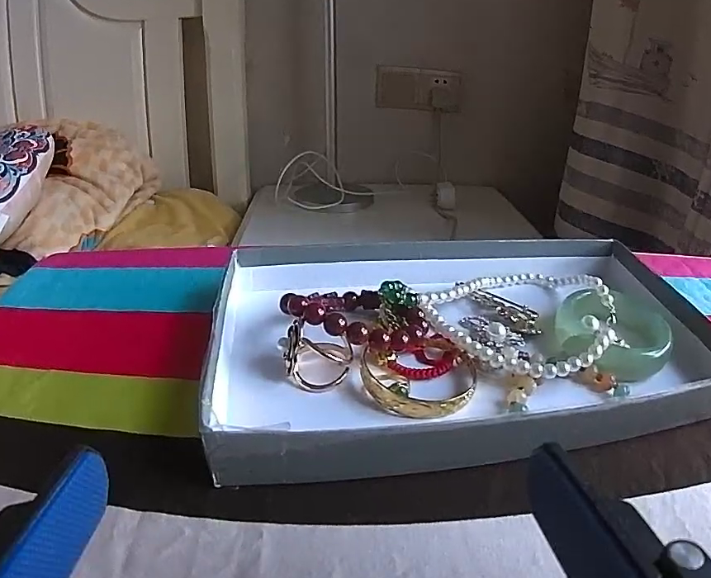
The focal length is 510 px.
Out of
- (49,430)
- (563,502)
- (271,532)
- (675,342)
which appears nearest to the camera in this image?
(563,502)

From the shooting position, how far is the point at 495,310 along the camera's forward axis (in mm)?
315

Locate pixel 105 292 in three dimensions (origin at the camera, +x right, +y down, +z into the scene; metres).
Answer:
(-0.182, 0.002, 0.340)

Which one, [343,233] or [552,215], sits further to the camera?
[552,215]

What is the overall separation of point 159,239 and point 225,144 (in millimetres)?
278

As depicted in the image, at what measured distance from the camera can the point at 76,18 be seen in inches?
32.30

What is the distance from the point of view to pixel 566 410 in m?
0.202

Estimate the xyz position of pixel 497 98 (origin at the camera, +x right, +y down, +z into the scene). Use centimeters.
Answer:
(30.4, -40.1, 99.8)

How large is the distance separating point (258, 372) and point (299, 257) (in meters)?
0.100

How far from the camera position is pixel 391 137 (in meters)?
1.030

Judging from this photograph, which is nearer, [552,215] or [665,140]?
[665,140]

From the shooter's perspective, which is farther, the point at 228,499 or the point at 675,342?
the point at 675,342

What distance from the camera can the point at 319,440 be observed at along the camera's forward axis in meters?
0.188

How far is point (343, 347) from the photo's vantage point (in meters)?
0.267

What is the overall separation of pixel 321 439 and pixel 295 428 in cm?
4.5

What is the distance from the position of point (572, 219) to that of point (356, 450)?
0.739 m

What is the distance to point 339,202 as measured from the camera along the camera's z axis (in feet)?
2.979

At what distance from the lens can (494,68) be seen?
0.968 metres

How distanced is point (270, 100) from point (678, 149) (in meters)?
0.768

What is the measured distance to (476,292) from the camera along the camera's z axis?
0.333 meters

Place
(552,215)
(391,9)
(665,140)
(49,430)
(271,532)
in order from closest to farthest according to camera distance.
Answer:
1. (271,532)
2. (49,430)
3. (665,140)
4. (391,9)
5. (552,215)

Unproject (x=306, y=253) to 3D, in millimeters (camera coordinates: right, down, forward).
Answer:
(-32, -24, 337)

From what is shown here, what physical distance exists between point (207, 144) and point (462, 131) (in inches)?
20.87
